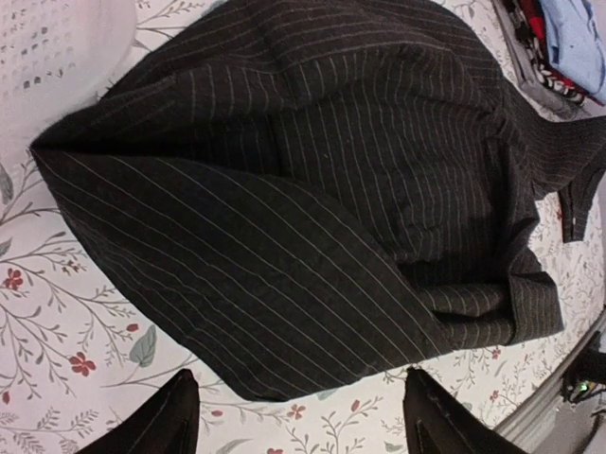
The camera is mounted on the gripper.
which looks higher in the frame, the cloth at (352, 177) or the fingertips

the cloth at (352, 177)

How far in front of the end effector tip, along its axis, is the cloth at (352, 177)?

6.9 in

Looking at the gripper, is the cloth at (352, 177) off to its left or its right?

right

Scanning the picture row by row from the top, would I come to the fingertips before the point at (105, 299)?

no

